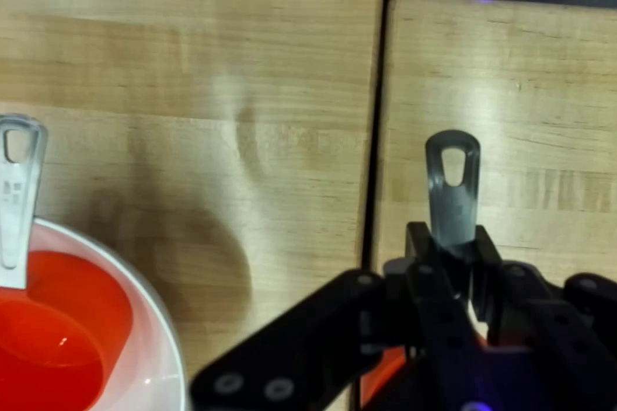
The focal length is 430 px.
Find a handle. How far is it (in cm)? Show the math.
Location: (17, 173)
Edges: (22, 115), (22, 288)
Size in the image = 288 − 115 = 173 px
True size ≈ 8.0 cm
Depth = focal length × true size ÷ size in the image = 430 × 8.0 ÷ 173 = 19.9 cm
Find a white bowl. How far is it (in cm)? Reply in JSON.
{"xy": [147, 387], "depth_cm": 26.0}
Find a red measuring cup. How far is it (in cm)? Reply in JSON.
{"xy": [64, 305], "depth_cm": 21.2}
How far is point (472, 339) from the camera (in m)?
0.091
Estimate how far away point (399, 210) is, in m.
0.277
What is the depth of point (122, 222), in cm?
27.0
